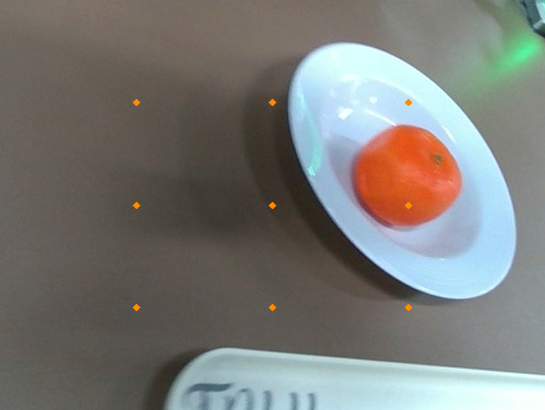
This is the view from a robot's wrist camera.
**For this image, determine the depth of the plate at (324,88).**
That's 385 mm.

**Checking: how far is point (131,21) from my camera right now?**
Somewhere near 346 mm.

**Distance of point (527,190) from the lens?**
Maybe 534 mm.

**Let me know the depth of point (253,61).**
Close to 398 mm.

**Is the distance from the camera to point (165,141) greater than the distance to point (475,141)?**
no

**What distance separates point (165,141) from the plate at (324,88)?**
Roughly 137 mm in a straight line.

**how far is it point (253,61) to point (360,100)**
Straight line: 95 mm.

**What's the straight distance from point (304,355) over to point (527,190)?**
348 mm

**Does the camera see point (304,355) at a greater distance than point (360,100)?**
no

